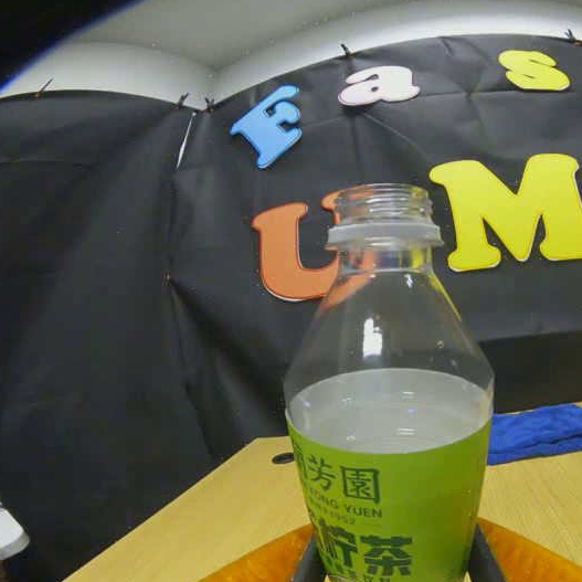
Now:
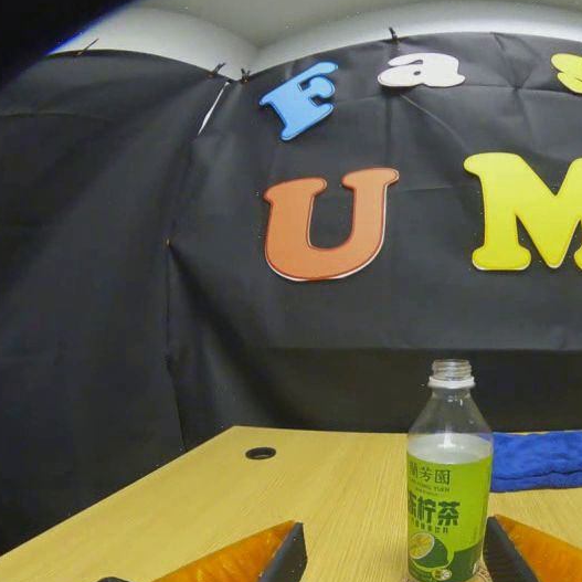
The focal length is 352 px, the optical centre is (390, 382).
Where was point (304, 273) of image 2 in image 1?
[299, 293]
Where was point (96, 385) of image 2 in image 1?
[123, 415]
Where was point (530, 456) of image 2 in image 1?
[520, 431]
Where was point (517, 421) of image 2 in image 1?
[508, 402]
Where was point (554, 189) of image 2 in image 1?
[514, 188]
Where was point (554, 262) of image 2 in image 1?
[522, 255]
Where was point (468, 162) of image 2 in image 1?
[433, 173]
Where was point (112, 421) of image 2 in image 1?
[142, 446]
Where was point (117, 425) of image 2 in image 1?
[147, 450]
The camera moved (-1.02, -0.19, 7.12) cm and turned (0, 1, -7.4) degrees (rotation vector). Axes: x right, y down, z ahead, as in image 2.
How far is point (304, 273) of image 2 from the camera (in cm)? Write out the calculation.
In image 1: (299, 293)
Lens distortion: too large to triangulate
Estimated depth: about 62.0 cm
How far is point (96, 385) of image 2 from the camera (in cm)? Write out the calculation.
In image 1: (123, 415)
Lens distortion: too large to triangulate
Estimated depth: about 52.4 cm
